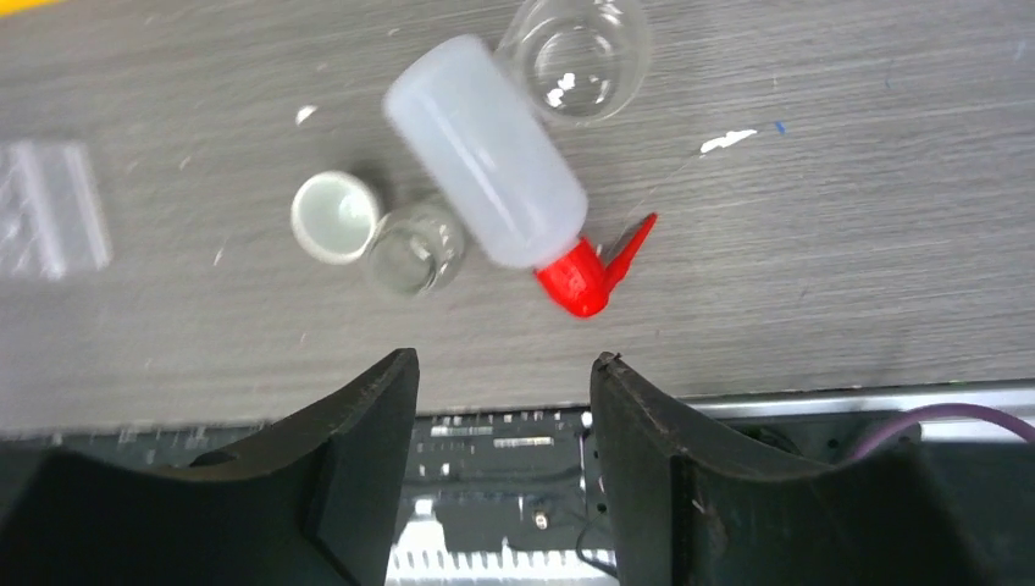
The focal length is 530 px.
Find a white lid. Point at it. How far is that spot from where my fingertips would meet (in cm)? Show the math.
Where the fingertips would meet: at (500, 363), depth ≈ 14.9 cm
White lid: at (336, 208), depth ≈ 27.8 cm
Forward = object depth − fingertip depth = 27.8 − 14.9 = 12.9 cm
Right of the fingertips ≈ -8.9 cm
Down from the fingertips ≈ -6.6 cm
Distance = √(forward² + right² + down²) = √(12.9² + (-8.9)² + (-6.6)²) = 17.0 cm
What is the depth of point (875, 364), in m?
0.309
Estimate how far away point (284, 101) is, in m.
0.296
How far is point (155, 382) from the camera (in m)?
0.357
